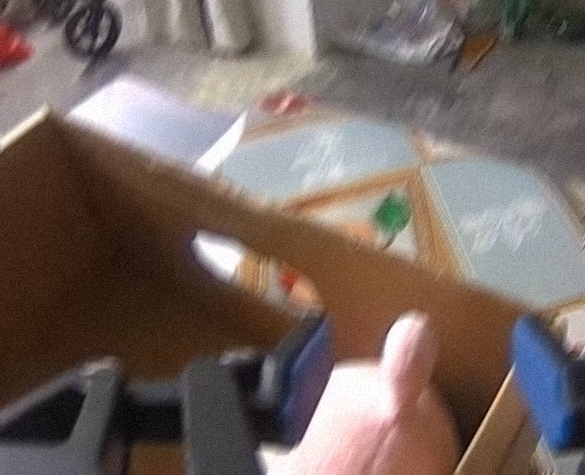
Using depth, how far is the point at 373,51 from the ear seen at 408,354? Approx. 1328 millimeters
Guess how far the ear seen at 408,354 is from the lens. Approx. 193 millimeters
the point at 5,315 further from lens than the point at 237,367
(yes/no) Yes
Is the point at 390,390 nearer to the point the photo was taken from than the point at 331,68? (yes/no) Yes
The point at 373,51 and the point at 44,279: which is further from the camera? The point at 373,51
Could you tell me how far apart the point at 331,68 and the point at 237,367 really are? Approx. 1379 millimeters
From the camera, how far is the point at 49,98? Approx. 1509 millimeters
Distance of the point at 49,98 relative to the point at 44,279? Approx. 1292 millimeters
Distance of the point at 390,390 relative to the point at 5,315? Approx. 254 millimeters
